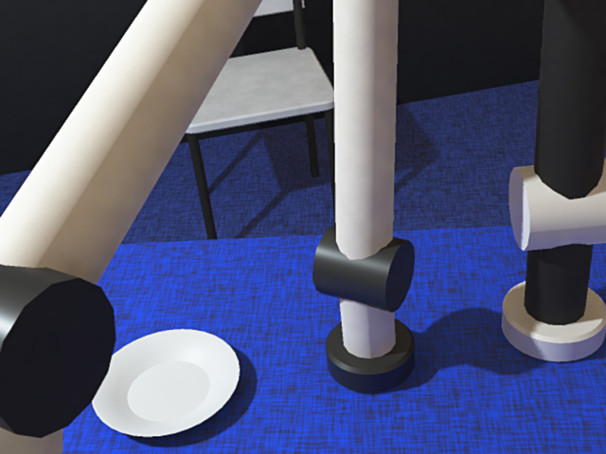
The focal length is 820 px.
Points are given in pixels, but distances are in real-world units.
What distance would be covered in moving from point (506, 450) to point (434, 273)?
293mm

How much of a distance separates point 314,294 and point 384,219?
26.4 centimetres

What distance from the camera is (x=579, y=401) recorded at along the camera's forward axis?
85.0 centimetres

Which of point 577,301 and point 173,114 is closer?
point 173,114

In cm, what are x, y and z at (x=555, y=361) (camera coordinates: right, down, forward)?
(27.8, 14.9, 90.1)

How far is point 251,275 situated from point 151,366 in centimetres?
19.7

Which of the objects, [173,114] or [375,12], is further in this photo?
[375,12]

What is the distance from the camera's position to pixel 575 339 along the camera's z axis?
880 millimetres

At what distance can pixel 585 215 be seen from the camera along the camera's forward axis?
0.806 meters

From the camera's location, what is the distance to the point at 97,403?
88.9 centimetres

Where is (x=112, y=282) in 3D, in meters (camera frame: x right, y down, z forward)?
(-0.257, 0.075, 1.103)

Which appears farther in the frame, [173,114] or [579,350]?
[579,350]

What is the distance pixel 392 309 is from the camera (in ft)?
2.728

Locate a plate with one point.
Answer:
(167, 382)

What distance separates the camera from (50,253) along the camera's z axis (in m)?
0.388

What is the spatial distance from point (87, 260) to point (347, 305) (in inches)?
18.97

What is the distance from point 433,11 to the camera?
9.823 feet

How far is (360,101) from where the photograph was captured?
74.0 cm
